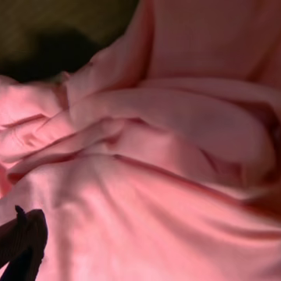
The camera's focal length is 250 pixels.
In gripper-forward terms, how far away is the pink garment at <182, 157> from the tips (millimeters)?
10 mm
